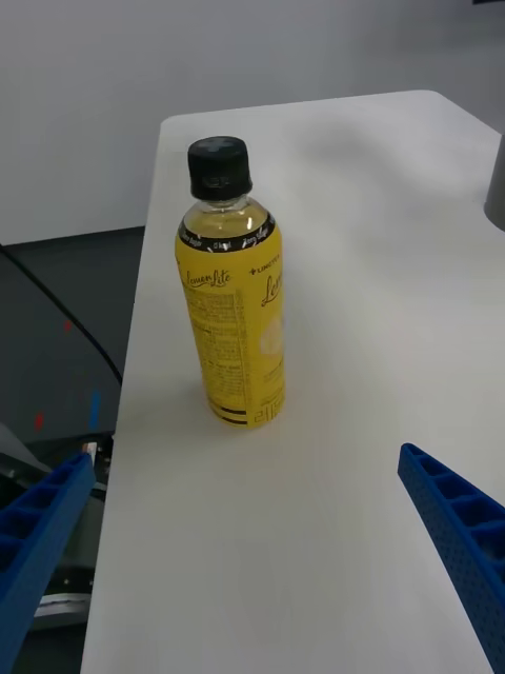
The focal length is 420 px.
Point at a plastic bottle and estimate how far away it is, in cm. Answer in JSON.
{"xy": [233, 290], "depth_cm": 22.7}
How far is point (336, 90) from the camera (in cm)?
162.2
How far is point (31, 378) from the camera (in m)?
1.333
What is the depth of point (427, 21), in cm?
150.5
